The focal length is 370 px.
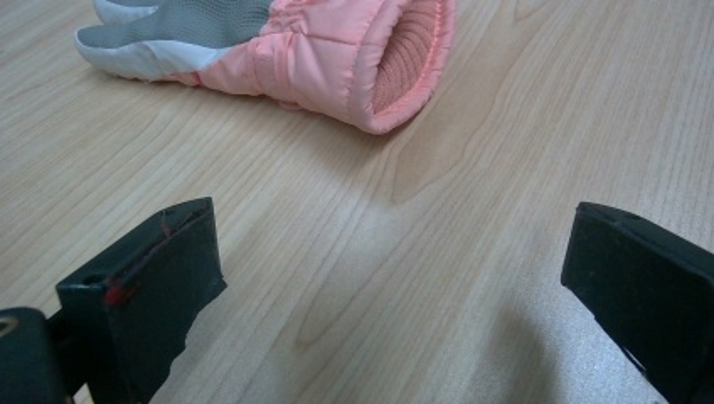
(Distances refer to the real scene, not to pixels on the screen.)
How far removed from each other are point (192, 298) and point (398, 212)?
76 millimetres

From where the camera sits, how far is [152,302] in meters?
0.068

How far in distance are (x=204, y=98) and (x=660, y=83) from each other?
0.208 meters

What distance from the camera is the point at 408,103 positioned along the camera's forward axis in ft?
0.504

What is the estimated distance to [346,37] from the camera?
129 millimetres

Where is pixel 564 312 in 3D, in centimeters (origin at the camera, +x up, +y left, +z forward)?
(-3.3, -6.2, 10.8)

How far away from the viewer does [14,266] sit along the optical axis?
0.141 meters

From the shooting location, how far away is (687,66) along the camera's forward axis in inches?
6.16

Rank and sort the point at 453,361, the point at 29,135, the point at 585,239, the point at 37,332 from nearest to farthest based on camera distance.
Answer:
1. the point at 37,332
2. the point at 585,239
3. the point at 453,361
4. the point at 29,135

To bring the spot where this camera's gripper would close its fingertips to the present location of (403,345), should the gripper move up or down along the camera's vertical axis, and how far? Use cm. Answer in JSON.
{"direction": "down", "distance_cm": 3.5}

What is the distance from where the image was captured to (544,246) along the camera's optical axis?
0.395 ft

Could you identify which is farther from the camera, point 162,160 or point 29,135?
point 29,135

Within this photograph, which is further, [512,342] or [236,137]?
[236,137]

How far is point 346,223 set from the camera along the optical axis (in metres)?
0.134

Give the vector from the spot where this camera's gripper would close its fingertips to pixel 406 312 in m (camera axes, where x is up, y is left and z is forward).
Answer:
(-0.027, -0.006, 0.000)

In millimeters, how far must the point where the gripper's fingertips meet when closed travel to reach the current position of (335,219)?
28

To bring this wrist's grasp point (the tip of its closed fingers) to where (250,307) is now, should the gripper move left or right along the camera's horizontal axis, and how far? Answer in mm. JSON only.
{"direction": "left", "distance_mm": 45}

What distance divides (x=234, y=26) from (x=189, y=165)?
0.210ft

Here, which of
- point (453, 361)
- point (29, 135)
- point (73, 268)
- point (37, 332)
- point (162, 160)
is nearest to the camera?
point (37, 332)

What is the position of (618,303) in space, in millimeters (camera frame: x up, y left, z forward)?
(-21, -53, 73)

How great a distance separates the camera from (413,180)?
141mm

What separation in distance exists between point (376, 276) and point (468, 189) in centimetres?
4.8

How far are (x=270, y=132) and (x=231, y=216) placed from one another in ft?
0.147

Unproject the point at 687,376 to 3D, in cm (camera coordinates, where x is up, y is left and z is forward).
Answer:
(-2.9, -5.6, 6.1)

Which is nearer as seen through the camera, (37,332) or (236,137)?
(37,332)

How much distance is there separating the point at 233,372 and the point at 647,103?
185mm

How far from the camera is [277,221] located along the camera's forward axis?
0.138 m
